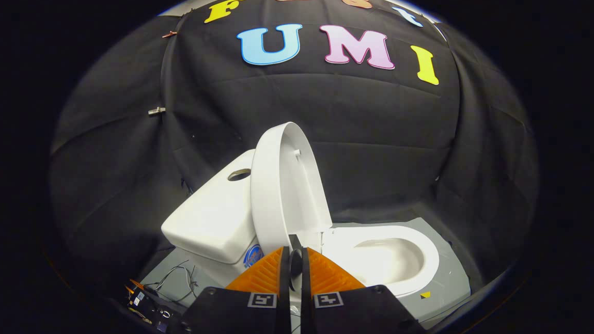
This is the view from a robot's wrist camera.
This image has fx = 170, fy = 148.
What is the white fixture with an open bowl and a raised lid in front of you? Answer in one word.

Toilet

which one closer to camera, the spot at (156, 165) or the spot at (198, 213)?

It's the spot at (198, 213).

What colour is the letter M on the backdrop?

Light purple

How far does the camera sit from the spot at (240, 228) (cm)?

It's roughly 17.2 cm from the lens.

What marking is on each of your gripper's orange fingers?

Each finger has a square black-and-white fiducial marker on it.

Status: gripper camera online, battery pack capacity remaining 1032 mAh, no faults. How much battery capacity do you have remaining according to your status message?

1032 mAh

